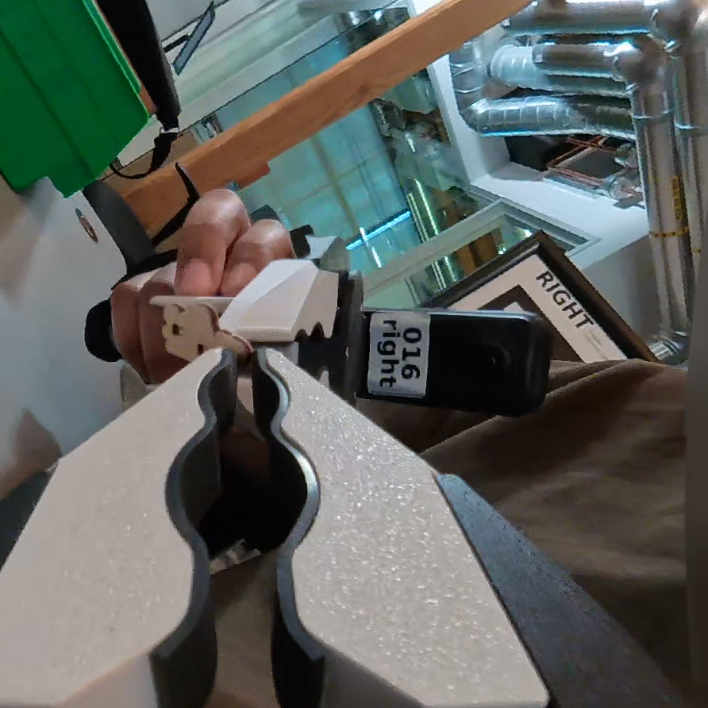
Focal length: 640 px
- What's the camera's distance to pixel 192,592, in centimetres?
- Approximately 7.1cm.
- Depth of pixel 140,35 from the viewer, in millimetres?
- I'd say 1545mm.
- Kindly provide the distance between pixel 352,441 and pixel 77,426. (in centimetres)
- Estimated: 24.0cm.
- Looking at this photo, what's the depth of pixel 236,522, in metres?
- The depth is 0.379m.
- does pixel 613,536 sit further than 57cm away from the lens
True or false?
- false
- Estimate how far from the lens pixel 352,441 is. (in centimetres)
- The camera is 10.2cm from pixel 352,441.
